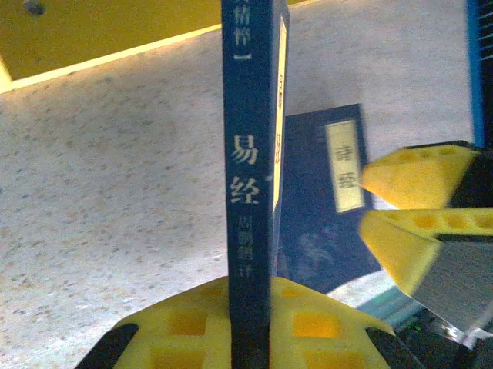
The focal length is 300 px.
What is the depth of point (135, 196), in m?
0.218
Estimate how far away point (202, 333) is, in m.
0.067
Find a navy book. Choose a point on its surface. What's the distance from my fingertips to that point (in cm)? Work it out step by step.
Where the fingertips would meet: at (250, 294), depth ~ 9.3 cm
Navy book: at (324, 254), depth ~ 30.1 cm
Ahead = object depth - fingertip depth = 30.1 - 9.3 = 20.8 cm
Right of the fingertips ~ 7.7 cm
Down from the fingertips ~ 3.6 cm
Distance = sqrt(ahead**2 + right**2 + down**2) = sqrt(20.8**2 + 7.7**2 + 3.6**2) = 22.5 cm
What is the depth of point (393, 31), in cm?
38.8
